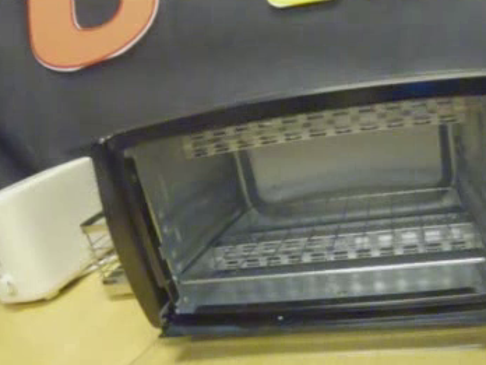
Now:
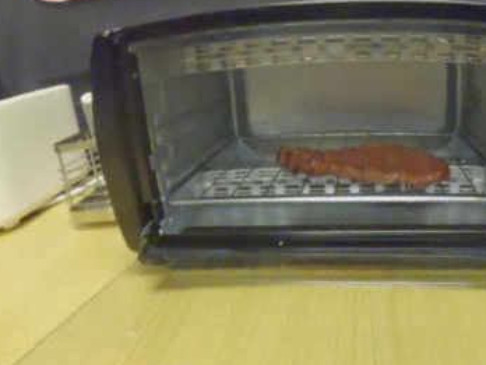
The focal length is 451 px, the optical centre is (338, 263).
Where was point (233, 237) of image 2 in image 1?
[239, 314]
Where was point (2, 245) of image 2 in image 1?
[44, 314]
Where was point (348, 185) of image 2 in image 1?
[346, 252]
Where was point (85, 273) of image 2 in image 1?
[119, 343]
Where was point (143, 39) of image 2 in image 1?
[136, 144]
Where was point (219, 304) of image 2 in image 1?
out of view
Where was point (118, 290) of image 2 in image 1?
[145, 362]
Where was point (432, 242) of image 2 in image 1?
[415, 309]
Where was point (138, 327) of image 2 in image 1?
out of view
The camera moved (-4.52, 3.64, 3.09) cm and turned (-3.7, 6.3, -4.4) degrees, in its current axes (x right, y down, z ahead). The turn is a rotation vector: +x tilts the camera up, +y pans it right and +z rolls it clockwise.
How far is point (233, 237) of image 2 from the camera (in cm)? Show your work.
Match in image 1: (239, 314)
Lens distortion: too large to triangulate
Depth ≈ 31.8 cm
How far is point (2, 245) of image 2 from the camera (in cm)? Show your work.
Match in image 1: (44, 314)
Lens distortion: too large to triangulate
Depth ≈ 40.8 cm
